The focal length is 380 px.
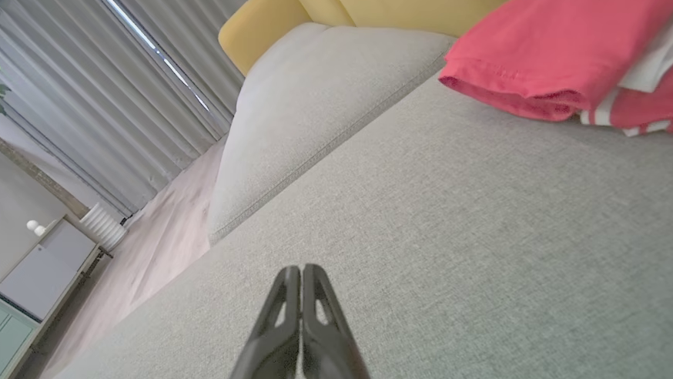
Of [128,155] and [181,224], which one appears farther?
[128,155]

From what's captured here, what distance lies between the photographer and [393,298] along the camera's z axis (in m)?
0.21

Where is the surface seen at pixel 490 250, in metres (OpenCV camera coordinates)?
(0.077, 0.031, 0.197)

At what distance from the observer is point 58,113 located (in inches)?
134.53

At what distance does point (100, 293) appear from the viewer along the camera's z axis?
2.29m

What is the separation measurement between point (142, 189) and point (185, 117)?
0.91 m

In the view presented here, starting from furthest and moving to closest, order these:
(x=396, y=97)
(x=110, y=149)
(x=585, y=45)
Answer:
(x=110, y=149), (x=396, y=97), (x=585, y=45)

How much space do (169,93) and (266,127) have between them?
3.15 metres

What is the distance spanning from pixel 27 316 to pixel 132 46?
2426 millimetres

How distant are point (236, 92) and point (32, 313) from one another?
8.062ft

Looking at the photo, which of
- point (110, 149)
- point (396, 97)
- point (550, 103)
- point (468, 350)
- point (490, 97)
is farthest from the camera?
point (110, 149)

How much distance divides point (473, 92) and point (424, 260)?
0.14 m

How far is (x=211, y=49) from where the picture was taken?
346.1 centimetres

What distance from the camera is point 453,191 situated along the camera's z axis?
0.25 metres

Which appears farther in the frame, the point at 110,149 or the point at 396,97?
the point at 110,149

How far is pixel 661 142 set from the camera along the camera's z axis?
0.19 metres

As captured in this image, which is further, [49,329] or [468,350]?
[49,329]

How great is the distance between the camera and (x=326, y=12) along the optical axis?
1814 millimetres

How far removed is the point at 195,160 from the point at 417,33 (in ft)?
11.26

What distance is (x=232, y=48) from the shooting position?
8.802 feet

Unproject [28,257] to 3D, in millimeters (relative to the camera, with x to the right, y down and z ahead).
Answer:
(-1983, 420, 2193)

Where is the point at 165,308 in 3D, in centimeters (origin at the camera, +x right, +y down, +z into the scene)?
(-18.5, 12.8, 38.2)

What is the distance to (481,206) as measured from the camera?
224mm
